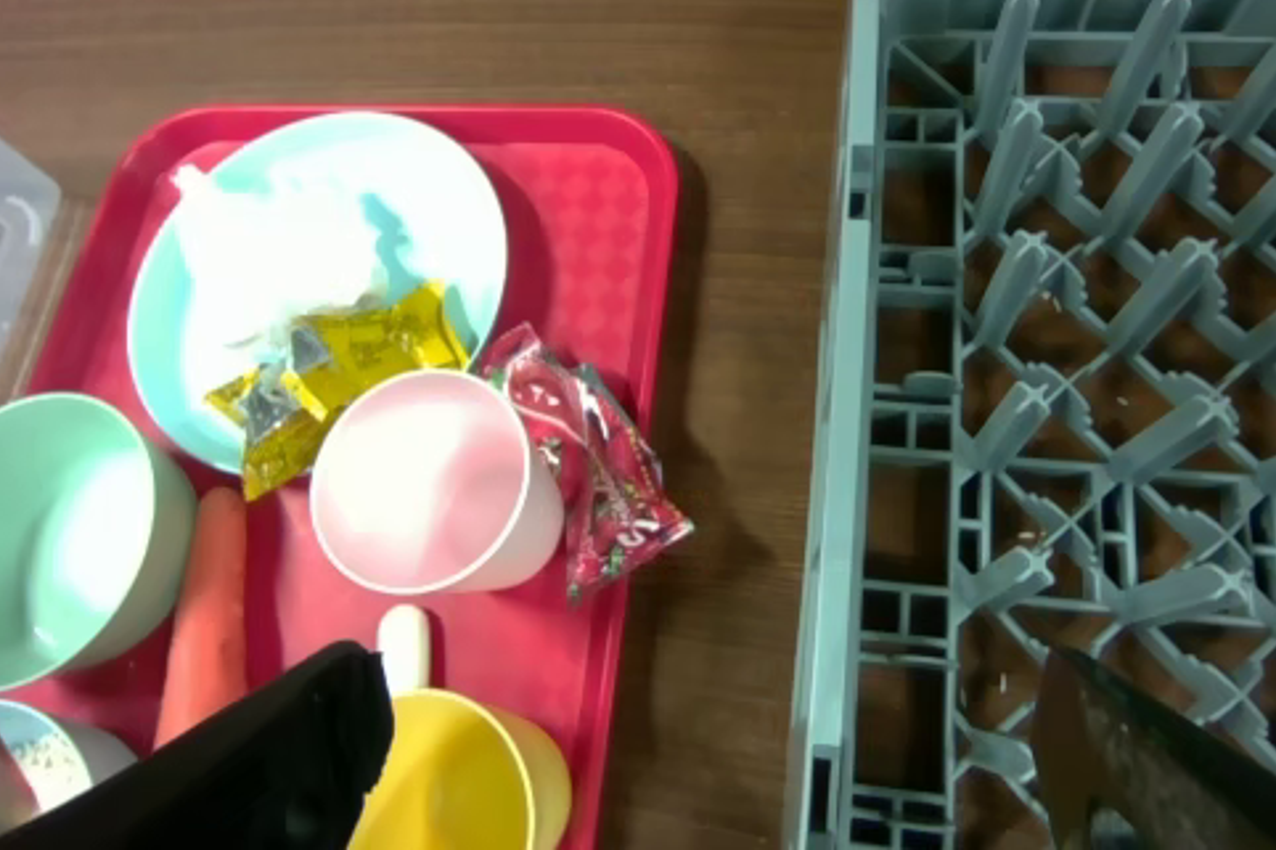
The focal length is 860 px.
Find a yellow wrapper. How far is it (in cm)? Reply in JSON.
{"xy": [340, 361], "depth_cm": 33.7}
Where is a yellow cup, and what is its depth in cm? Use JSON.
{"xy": [485, 771], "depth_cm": 32.0}
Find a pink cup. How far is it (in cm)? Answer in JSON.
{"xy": [416, 480], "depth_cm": 33.7}
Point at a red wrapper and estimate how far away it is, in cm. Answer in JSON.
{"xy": [591, 470], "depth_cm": 32.9}
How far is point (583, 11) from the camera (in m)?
0.46
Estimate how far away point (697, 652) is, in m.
0.34
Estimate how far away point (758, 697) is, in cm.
32.8
